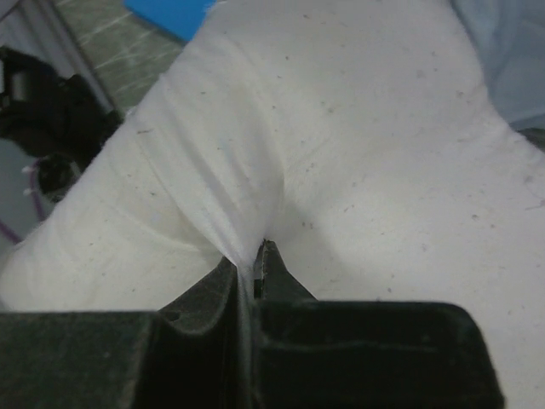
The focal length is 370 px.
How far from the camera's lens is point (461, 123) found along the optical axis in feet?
0.524

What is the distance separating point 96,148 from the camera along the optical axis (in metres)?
0.454

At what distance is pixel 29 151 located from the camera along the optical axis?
0.387 metres

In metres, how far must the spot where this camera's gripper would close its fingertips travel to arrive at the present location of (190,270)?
0.029

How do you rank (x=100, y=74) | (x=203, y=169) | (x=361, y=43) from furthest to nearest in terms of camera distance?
(x=100, y=74) → (x=361, y=43) → (x=203, y=169)

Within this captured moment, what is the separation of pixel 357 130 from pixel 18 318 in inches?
5.67

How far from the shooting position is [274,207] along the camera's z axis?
150 millimetres

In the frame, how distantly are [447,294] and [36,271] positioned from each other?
0.574ft

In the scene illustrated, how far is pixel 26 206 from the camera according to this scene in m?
0.497

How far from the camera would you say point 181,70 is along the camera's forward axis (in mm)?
166

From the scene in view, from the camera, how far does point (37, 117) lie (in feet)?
1.174

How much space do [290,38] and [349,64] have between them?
0.029 metres

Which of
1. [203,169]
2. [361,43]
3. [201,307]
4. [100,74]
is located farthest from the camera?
[100,74]

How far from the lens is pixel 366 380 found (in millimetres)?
30

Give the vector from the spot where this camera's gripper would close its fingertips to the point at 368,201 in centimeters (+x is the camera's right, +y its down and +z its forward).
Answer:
(4.6, -1.9, 0.3)

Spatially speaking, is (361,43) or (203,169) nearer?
(203,169)

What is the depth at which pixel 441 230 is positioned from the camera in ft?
0.478

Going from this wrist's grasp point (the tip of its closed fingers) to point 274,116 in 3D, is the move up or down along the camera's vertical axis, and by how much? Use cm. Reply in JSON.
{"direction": "up", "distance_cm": 5.6}

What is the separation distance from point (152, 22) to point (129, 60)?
5.9 cm

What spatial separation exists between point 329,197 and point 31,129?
34.2 cm

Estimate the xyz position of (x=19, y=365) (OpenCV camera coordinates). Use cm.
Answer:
(-2.1, 1.3, 3.0)

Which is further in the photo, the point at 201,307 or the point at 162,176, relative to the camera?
the point at 162,176

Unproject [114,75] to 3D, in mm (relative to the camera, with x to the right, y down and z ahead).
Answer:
(-214, -175, 497)

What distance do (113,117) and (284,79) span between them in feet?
1.257

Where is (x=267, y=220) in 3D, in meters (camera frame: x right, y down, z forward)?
(-0.002, 0.006, 0.147)

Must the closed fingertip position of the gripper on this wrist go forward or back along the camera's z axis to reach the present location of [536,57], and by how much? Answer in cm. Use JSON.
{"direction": "forward", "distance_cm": 16.7}
